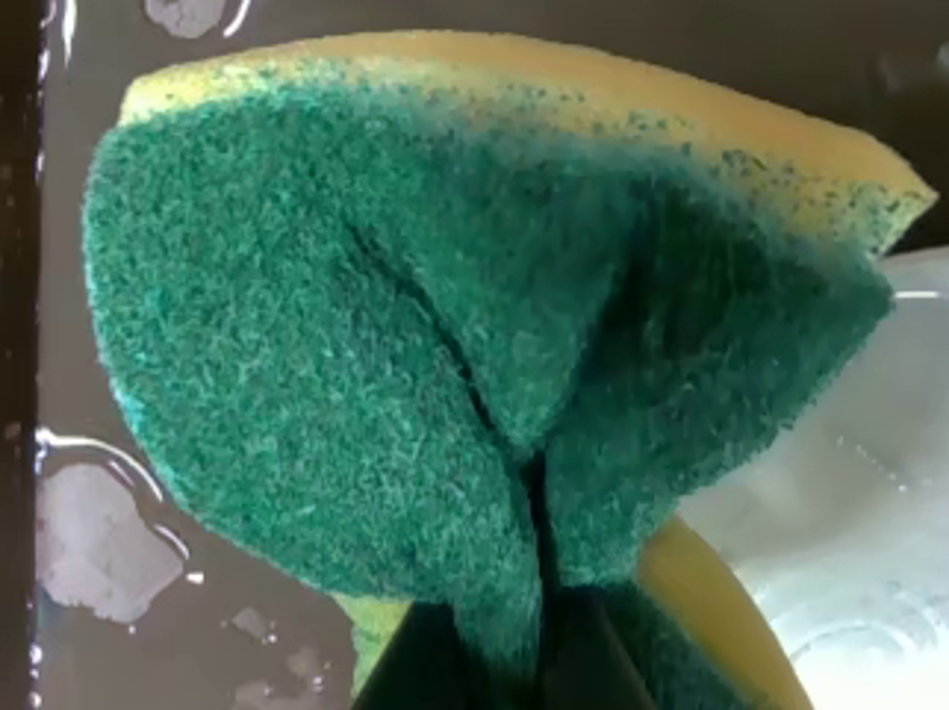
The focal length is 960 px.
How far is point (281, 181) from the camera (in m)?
0.080
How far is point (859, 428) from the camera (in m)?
0.159
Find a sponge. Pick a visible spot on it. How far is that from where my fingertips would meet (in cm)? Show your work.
Where the fingertips would meet: at (502, 627), depth ≈ 9.5 cm
Sponge: at (481, 257), depth ≈ 8.0 cm
Forward = object depth − fingertip depth = 8.0 − 9.5 = -1.5 cm
Right of the fingertips ≈ -0.2 cm
Down from the fingertips ≈ -3.6 cm
Distance = √(forward² + right² + down²) = √((-1.5)² + (-0.2)² + (-3.6)²) = 3.9 cm
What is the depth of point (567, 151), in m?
0.080
